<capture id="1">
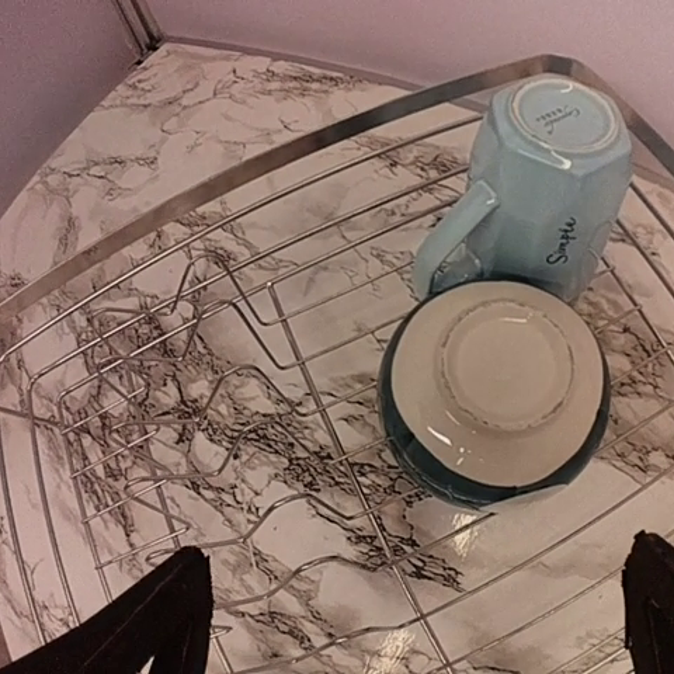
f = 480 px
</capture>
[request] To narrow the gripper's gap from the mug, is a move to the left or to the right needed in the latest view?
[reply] right
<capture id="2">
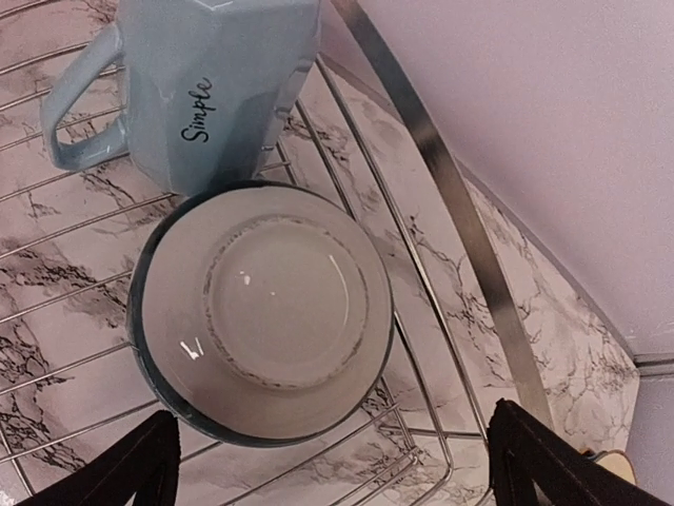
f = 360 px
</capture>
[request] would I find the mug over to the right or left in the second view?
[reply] left
